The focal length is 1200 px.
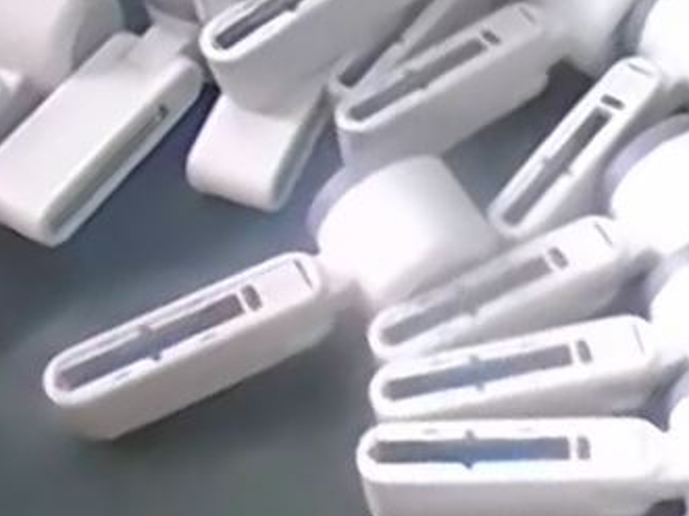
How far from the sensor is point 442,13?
20.49 inches

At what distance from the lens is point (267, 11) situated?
1.553 feet

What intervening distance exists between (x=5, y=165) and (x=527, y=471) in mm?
235

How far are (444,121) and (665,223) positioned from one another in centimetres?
10.5

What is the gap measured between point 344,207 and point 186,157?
9.2 centimetres

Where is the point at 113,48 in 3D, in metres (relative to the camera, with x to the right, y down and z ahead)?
(-0.093, -0.086, 0.516)

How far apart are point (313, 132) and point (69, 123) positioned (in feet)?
0.313

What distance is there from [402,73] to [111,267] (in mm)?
141

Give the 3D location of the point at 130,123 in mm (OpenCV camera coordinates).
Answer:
(-83, -53, 494)

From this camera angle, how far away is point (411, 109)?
488mm

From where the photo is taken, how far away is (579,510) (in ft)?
1.329

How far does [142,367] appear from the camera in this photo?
1.401ft

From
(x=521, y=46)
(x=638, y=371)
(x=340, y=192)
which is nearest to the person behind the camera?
(x=638, y=371)

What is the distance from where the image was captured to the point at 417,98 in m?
0.490

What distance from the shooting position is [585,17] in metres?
0.519

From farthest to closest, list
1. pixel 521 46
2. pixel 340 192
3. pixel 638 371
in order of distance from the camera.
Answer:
pixel 521 46
pixel 340 192
pixel 638 371

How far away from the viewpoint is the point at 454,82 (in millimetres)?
493

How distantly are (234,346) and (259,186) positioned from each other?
0.081m

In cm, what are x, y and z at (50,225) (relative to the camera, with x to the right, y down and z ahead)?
(-11.1, -1.2, 48.3)

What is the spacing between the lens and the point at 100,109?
497 mm

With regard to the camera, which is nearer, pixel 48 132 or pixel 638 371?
pixel 638 371

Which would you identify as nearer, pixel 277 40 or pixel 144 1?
pixel 277 40

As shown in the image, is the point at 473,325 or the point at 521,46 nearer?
the point at 473,325
